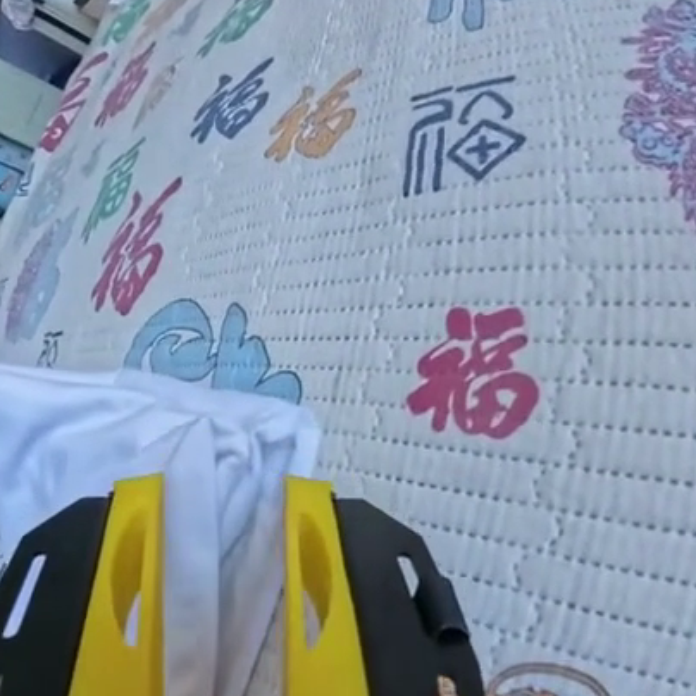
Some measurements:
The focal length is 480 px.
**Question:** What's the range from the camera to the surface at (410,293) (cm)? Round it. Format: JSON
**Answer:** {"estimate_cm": 18}

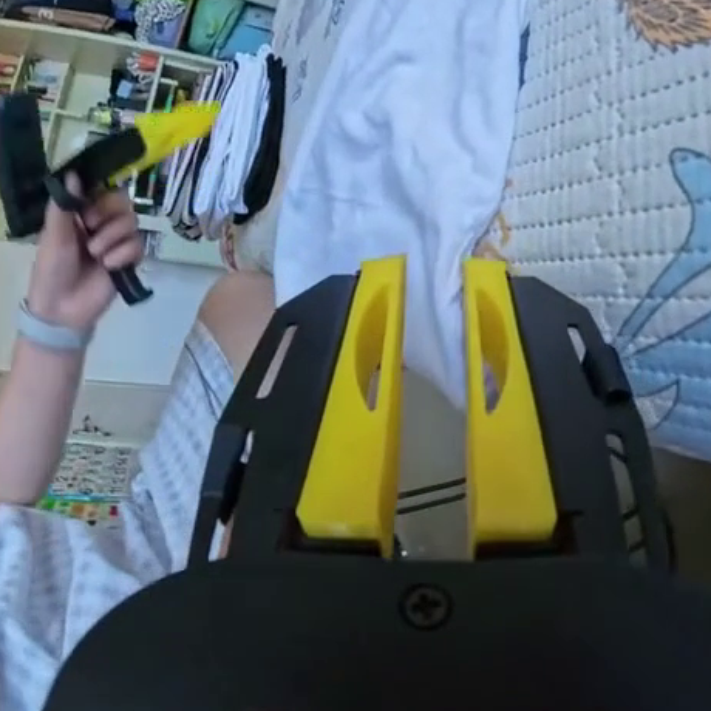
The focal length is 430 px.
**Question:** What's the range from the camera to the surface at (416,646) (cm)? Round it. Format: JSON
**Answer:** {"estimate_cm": 5}

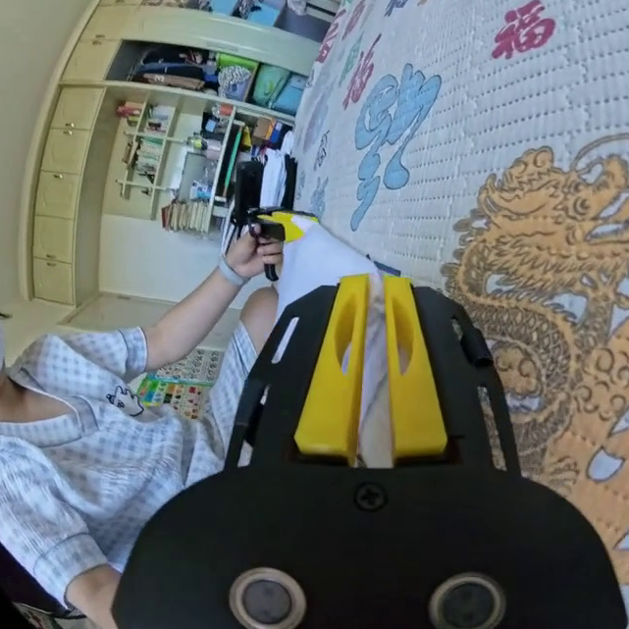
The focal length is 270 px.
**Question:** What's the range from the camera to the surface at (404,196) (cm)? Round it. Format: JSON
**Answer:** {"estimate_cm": 17}

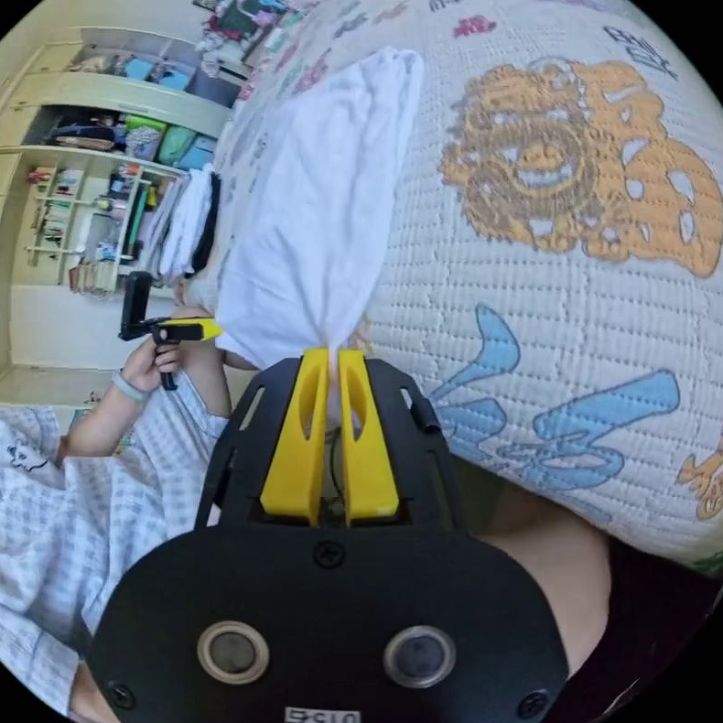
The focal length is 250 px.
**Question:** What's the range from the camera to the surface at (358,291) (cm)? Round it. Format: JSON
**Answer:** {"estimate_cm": 16}

